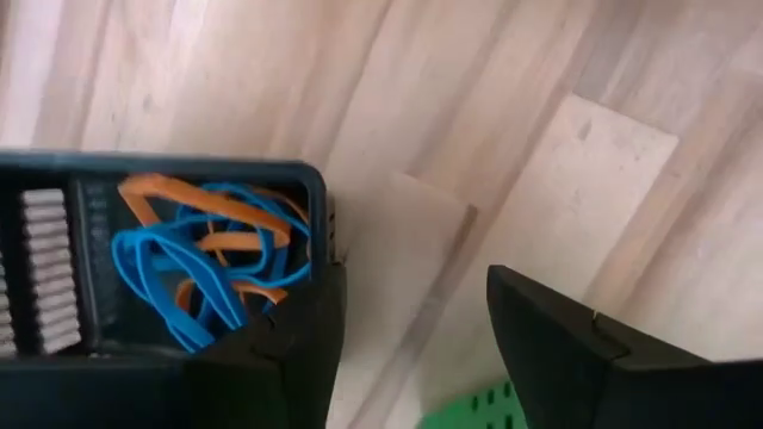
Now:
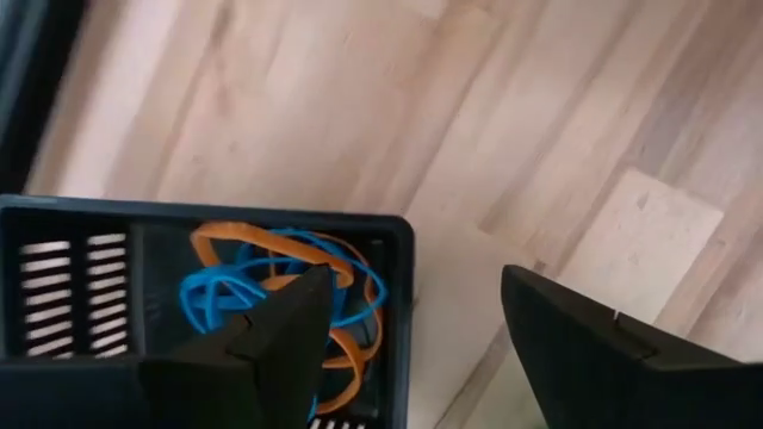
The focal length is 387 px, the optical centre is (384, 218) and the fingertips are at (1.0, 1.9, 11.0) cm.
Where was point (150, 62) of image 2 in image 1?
[53, 9]
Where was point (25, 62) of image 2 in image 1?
out of view
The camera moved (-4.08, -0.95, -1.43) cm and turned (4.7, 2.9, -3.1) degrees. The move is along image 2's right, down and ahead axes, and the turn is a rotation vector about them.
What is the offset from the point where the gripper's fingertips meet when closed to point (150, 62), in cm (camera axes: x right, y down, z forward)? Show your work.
In image 1: (53, 9)
Lens distortion: small
Without the rotation = (53, 9) rotated by (-4.7, -2.9, 3.1) degrees = (44, 22)
Parallax in x = 44 - 150 = -106 px
Pixels from centre = 44 - 384 = -340 px
Depth = (focal length · move right - pixels from centre · move ahead) / parallax = (387 · (-4.08) - (-340) · (-1.43)) / (-106) = (-1578.96 - 486.2) / (-106) = -2065.16 / (-106) = 19.5 cm
Right of the camera = (x - centre x) · depth / focal length = (150 - 384) · 19.5 / 387 = -11.8 cm
Down from the camera = (y - centre y) · depth / focal length = (62 - 218) · 19.5 / 387 = -7.9 cm
Offset = (right, down, depth) - fingertips = (-11.8, -7.9, 19.5) - (1.0, 1.9, 11.0) = (-12.8, -9.8, 8.5) cm
Is that point where the fingertips would close? no
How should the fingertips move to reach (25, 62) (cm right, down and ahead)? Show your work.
In image 1: out of view, so can't triangulate
Depth ≈ 18.6 cm
Right of the camera ≈ -17.5 cm
Down from the camera ≈ -7.6 cm
Offset = (right, down, depth) - fingertips = (-17.5, -7.6, 18.6) - (1.0, 1.9, 11.0) = (-18.5, -9.5, 7.6) cm
Is that point where the fingertips would close? no
